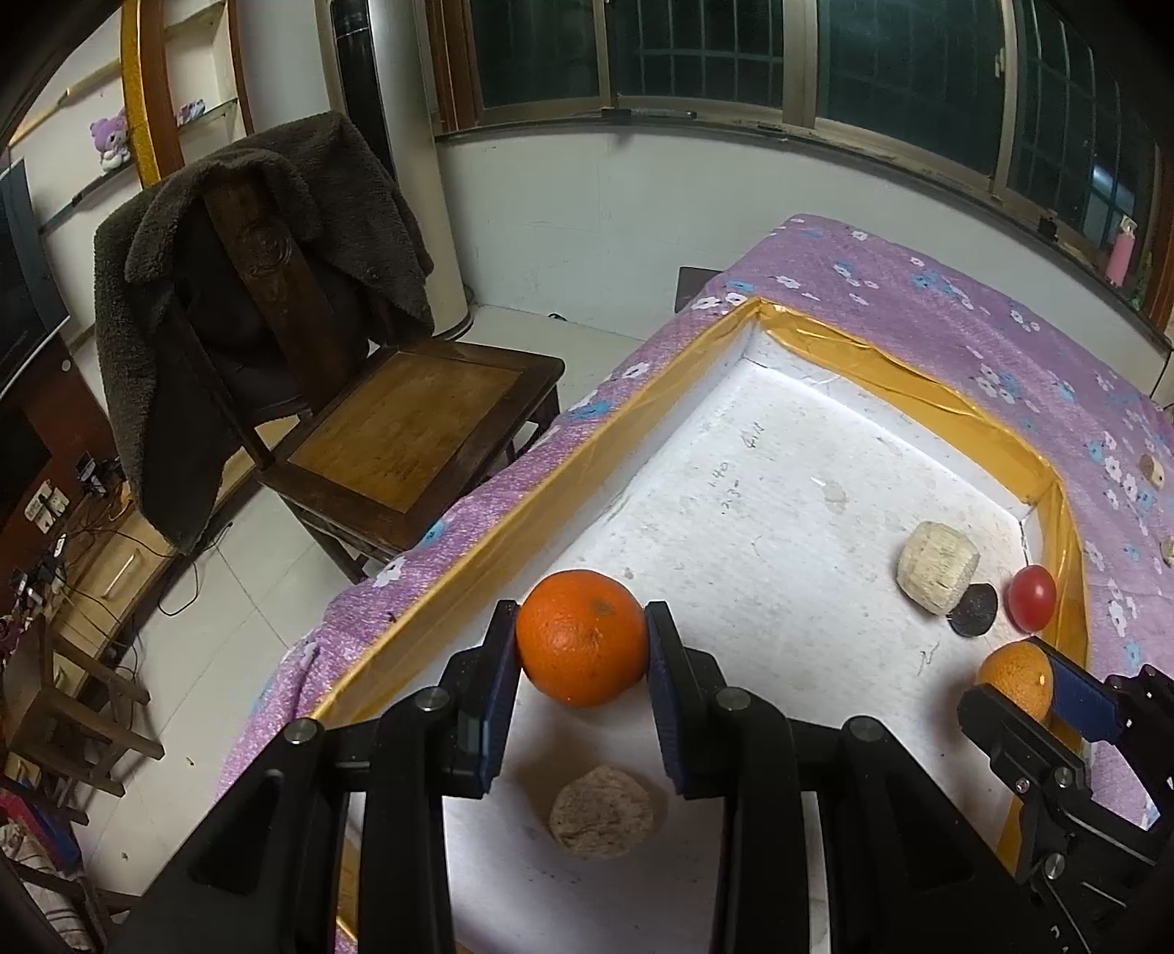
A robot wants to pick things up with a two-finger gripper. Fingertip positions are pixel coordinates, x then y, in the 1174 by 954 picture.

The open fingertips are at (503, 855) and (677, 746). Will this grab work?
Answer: Yes

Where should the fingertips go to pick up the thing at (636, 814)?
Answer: [[528, 860], [667, 765]]

